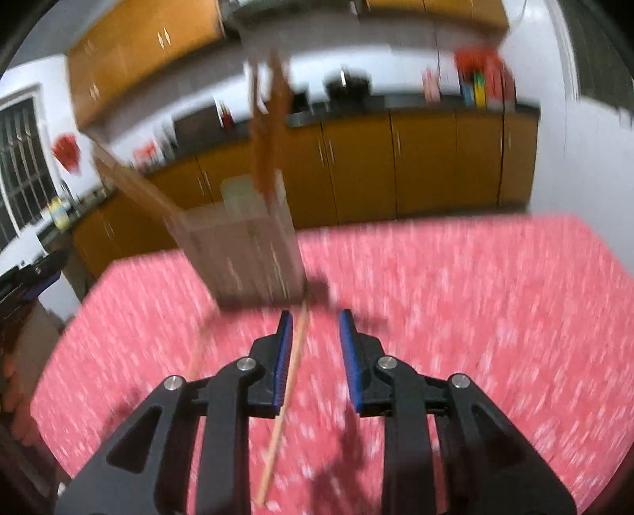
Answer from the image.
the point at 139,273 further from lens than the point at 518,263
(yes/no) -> yes
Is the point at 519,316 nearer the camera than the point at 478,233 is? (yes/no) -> yes
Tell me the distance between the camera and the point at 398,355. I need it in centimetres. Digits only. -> 22
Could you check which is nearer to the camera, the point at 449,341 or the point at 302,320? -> point at 449,341
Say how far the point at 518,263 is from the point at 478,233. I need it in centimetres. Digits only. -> 10
